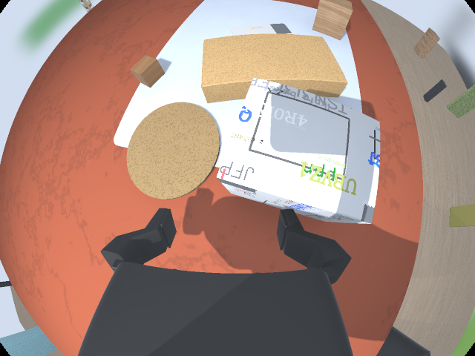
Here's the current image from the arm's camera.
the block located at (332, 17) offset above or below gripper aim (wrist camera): up 21.5 cm
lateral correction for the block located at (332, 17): right
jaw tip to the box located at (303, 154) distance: 6.6 cm
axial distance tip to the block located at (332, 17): 15.7 cm
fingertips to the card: right 4.3 cm, up 18.3 cm, forward 18.6 cm
